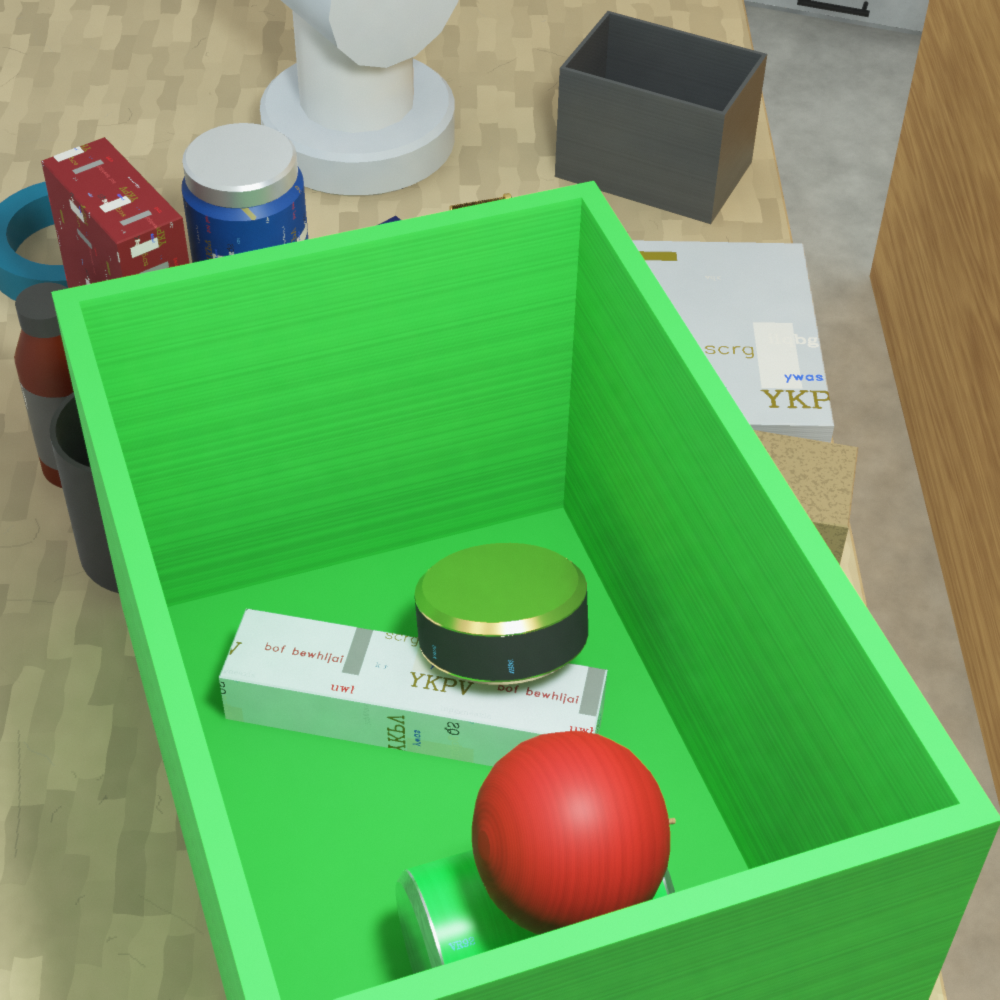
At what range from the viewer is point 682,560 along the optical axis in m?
0.820

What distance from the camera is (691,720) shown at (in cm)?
86.3

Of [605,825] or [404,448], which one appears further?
[404,448]

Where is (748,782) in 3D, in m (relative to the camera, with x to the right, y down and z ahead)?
(0.114, 0.130, 0.805)

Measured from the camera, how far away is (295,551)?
942 mm

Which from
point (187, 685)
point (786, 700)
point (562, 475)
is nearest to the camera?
point (187, 685)

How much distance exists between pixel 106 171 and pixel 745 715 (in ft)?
1.479

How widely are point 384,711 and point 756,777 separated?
185 millimetres

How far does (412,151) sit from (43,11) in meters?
0.365

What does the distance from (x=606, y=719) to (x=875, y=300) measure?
161.8cm

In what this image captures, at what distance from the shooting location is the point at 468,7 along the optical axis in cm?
135.6

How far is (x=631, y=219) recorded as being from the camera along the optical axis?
3.865 feet

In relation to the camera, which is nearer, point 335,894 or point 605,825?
point 605,825

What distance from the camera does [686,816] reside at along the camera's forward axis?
85.3 cm

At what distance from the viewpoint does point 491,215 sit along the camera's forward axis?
0.824m

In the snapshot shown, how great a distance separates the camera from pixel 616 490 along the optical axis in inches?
35.07

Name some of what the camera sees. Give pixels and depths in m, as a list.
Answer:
- can [502, 613]: 0.834 m

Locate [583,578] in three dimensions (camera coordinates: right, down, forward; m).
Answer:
(0.041, 0.039, 0.865)
